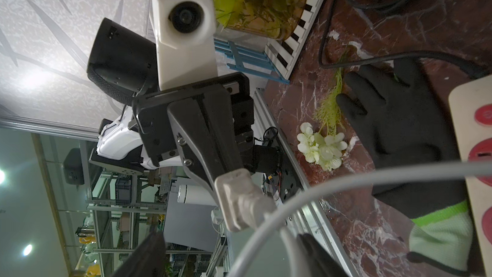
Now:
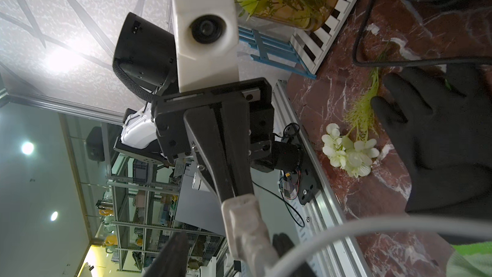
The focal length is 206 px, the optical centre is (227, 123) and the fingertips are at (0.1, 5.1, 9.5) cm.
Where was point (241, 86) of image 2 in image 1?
[220, 80]
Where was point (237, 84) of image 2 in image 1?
[216, 79]
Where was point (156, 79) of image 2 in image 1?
[134, 84]
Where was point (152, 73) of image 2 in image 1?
[129, 77]
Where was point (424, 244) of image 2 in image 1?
[390, 223]
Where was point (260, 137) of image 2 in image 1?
[242, 129]
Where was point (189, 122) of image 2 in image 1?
[174, 113]
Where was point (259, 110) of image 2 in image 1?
[240, 102]
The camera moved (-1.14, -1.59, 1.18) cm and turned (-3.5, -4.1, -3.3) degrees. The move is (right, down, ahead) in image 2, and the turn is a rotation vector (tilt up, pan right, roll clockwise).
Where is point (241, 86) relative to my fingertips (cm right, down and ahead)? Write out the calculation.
In image 1: (220, 80)
Lens distortion: small, but non-square pixels can throw off triangulation
Depth ≈ 16.9 cm
Right of the camera ≈ 1.1 cm
Down from the camera ≈ -2.8 cm
Offset = (right, down, depth) - fingertips = (1.1, -2.8, 16.9) - (0.1, 5.1, 9.5) = (1.0, -7.9, 7.4) cm
If I closed now, would that point be between the fingertips? no
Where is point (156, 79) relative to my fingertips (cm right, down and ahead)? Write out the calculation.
In image 1: (134, 84)
Lens distortion: small
With the camera's turn undone = (134, 84) rotated by (3.5, 4.1, 3.3) degrees = (153, 67)
Shift in y = 67 - 79 = -12 px
Pixels from centre = 67 - 123 = -56 px
Depth = (focal length · move down - pixels from centre · move ahead) / shift = (206 · (-1.59) - (-56) · 1.18) / (-12) = (-327.54 - (-66.08)) / (-12) = -261.46 / (-12) = 21.8 cm
Right of the camera ≈ -7.5 cm
Down from the camera ≈ -4.3 cm
Offset = (right, down, depth) - fingertips = (-7.5, -4.3, 21.8) - (0.1, 5.1, 9.5) = (-7.6, -9.4, 12.3) cm
If I closed now, would that point be between the fingertips? no
